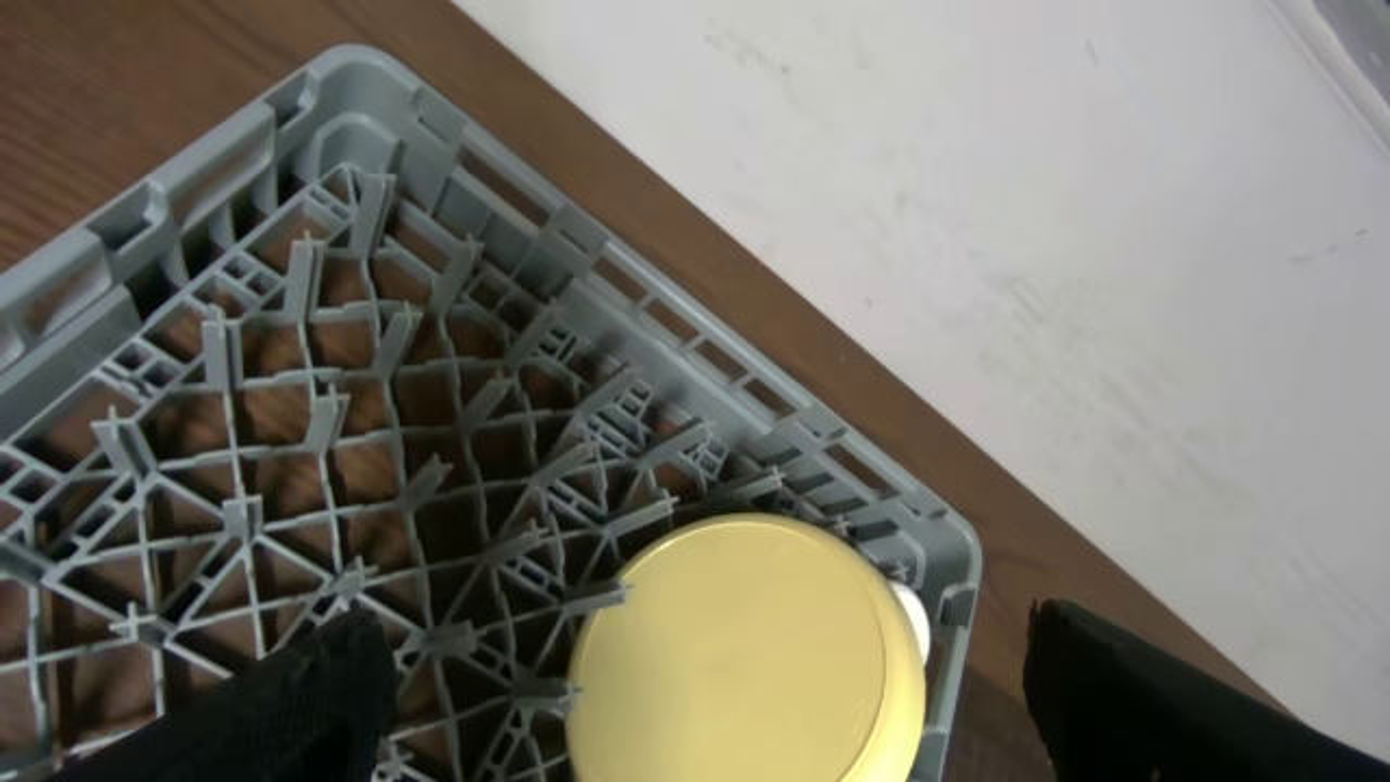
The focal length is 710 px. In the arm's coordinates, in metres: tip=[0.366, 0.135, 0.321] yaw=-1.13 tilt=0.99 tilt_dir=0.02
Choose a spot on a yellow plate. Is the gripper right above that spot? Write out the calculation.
Yellow plate: pixel (748, 650)
Spot straight below the gripper: (353, 679)
Offset right in the image ≈ 0.161 m
Offset up in the image ≈ 0.015 m
Image right, in the arm's axes = (cos(yaw), sin(yaw)) = (cos(-1.13), sin(-1.13)) = (0.427, -0.904)
Image up, in the arm's axes = (-sin(yaw), cos(yaw)) = (0.904, 0.427)
Move = offset right · image right + offset up · image up = 0.161 · (0.427, -0.904) + 0.015 · (0.904, 0.427) = (0.082, -0.139) m
Goal = tip + move = (0.366, 0.135) + (0.082, -0.139) = (0.448, -0.004) m
Distance to move = √(0.082² + (-0.139)²) = 0.161 m
Lined up (within 0.02 m)? 0.161 ≥ 0.02, so no
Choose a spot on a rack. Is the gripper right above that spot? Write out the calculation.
Rack: pixel (259, 435)
Spot straight below the gripper: (353, 679)
Offset right in the image ≈ -0.066 m
Offset up in the image ≈ 0.115 m
Image right, in the arm's axes = (cos(yaw), sin(yaw)) = (cos(-1.13), sin(-1.13)) = (0.427, -0.904)
Image up, in the arm's axes = (-sin(yaw), cos(yaw)) = (0.904, 0.427)
Move = offset right · image right + offset up · image up = -0.066 · (0.427, -0.904) + 0.115 · (0.904, 0.427) = (0.076, 0.109) m
Goal = tip + move = (0.366, 0.135) + (0.076, 0.109) = (0.442, 0.244) m
Distance to move = √(0.076² + 0.109²) = 0.133 m
Lined up (within 0.02 m)? 0.133 ≥ 0.02, so no
